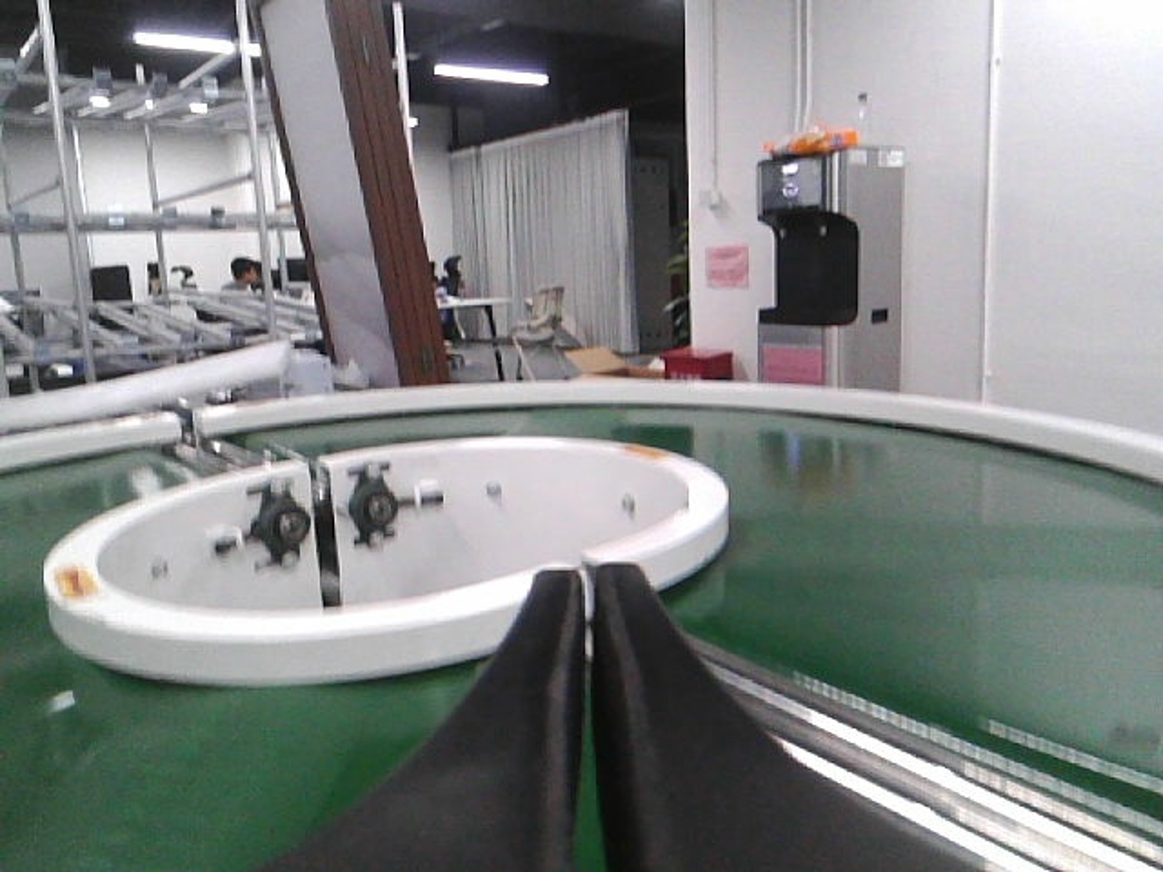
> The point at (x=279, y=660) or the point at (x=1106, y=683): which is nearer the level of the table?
The point at (x=1106, y=683) is lower.
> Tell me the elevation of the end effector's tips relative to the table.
I'd estimate 23.5 centimeters.
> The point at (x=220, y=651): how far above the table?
It's 2.7 centimeters up.
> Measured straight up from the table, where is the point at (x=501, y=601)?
Its height is 3.6 centimeters.
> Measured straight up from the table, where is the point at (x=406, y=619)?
It's 3.7 centimeters up.
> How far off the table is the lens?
The camera is at 28.5 centimeters.
